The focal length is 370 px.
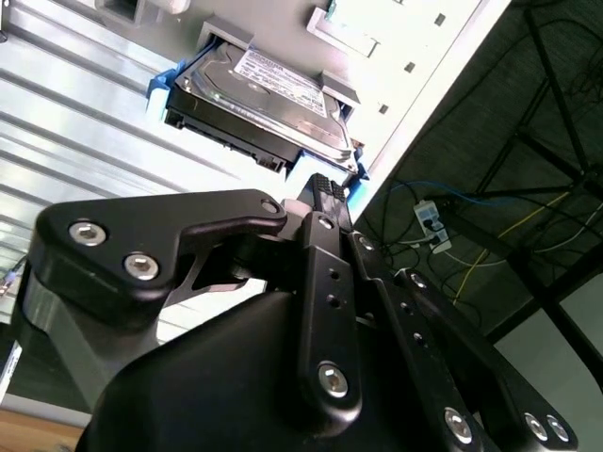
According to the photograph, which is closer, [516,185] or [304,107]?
[304,107]

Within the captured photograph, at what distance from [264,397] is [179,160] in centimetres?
32.6

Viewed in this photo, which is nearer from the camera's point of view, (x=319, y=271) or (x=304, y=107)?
(x=319, y=271)

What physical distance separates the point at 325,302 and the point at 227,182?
304mm

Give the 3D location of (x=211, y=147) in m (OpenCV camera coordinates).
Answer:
(-0.084, -0.073, 0.351)

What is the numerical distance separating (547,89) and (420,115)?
1.042 m

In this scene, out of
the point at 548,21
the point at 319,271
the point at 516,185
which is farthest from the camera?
the point at 516,185

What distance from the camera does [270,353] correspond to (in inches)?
2.88

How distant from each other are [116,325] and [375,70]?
0.963 feet

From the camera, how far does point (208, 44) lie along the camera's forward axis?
261 mm

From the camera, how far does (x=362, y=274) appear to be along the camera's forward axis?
111 mm

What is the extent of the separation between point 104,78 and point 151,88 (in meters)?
0.192

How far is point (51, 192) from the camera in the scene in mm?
375

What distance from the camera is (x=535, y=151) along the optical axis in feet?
3.578

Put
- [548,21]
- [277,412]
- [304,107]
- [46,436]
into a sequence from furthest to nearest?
[548,21] → [46,436] → [304,107] → [277,412]

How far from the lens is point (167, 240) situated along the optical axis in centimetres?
8.1

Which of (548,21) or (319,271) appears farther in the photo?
(548,21)

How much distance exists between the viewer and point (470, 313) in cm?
162.3

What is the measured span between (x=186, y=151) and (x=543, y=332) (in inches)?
66.36

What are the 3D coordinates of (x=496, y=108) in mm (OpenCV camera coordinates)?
(607, -359, 1147)

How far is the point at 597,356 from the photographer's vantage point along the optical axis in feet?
3.105

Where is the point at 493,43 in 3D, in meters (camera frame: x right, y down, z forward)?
(0.549, -0.514, 1.049)

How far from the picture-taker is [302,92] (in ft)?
0.807
